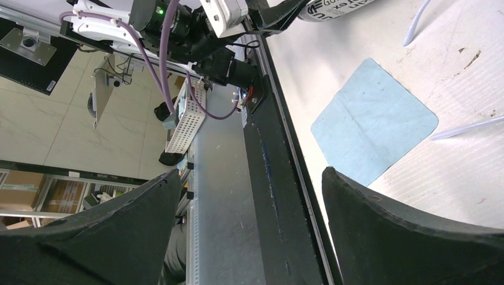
* **range to the light blue cloth @ (375, 122) from gripper tips:** 8.7 inches.
